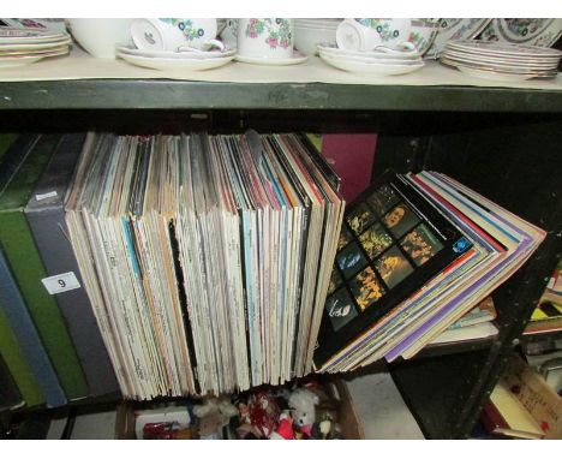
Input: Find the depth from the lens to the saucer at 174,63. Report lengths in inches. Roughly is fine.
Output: About 20 in
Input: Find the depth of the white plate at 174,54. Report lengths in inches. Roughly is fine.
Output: About 20 in
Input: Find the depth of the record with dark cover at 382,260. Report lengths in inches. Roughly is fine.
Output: About 30 in
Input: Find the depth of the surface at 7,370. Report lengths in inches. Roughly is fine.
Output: About 26 in
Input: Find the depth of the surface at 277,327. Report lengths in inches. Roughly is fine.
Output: About 28 in
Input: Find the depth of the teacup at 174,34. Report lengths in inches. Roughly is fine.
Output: About 20 in
